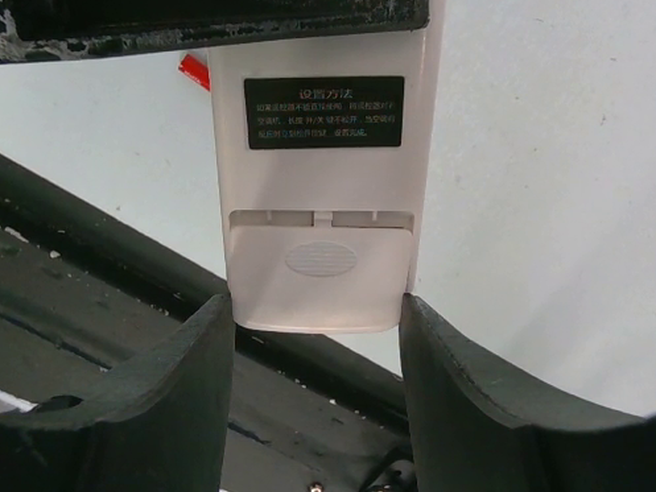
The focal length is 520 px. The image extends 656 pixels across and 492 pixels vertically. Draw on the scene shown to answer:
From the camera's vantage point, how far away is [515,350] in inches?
14.36

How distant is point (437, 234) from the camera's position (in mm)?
326

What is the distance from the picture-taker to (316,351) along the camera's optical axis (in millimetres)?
366

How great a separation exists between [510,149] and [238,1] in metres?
0.239

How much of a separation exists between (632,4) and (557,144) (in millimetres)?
80

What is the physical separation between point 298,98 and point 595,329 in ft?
1.045

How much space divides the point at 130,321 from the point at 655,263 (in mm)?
350

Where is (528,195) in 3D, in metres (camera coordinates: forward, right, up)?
(0.317, 0.123, 0.031)

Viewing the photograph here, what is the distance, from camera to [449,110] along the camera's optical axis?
0.294 m

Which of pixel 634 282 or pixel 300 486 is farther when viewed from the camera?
pixel 300 486

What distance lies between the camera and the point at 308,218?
136 millimetres

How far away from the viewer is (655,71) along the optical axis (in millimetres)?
288

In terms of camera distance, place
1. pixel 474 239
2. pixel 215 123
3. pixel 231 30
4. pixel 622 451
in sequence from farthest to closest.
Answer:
pixel 474 239, pixel 215 123, pixel 231 30, pixel 622 451

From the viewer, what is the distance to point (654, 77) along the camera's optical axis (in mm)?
289

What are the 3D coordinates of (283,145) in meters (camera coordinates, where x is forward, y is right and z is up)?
(0.128, -0.011, 0.025)

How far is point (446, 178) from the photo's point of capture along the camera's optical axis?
31.1 centimetres

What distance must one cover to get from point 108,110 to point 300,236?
0.673ft

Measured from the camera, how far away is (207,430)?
0.103 meters

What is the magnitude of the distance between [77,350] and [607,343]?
14.56 inches

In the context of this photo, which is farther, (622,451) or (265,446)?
(265,446)

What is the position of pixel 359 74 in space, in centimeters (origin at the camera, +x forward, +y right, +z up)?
(12.0, 0.7, 4.0)

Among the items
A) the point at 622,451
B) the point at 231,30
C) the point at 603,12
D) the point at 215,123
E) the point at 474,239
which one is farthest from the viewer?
the point at 474,239

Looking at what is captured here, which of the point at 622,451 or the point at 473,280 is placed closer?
the point at 622,451
